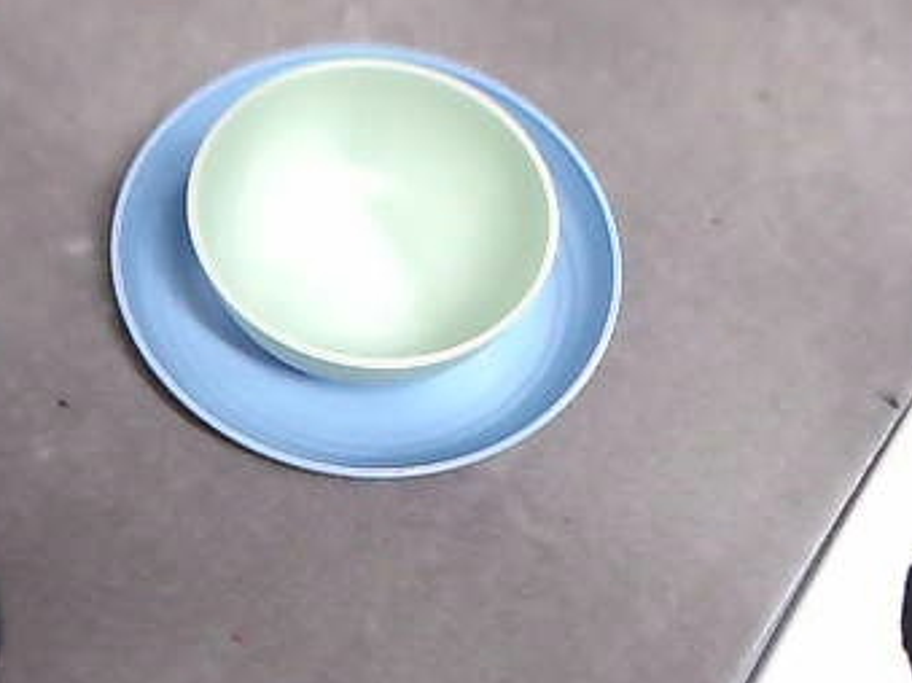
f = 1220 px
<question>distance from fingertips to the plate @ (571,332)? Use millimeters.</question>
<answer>My estimate: 369 mm.</answer>
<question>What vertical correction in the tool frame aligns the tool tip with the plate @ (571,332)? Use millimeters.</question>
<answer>Move 111 mm down.</answer>
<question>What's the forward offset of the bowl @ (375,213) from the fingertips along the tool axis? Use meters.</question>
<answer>I'd say 0.380 m.</answer>
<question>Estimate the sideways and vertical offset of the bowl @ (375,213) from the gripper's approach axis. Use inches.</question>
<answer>It's 1.4 in to the left and 2.8 in down.</answer>
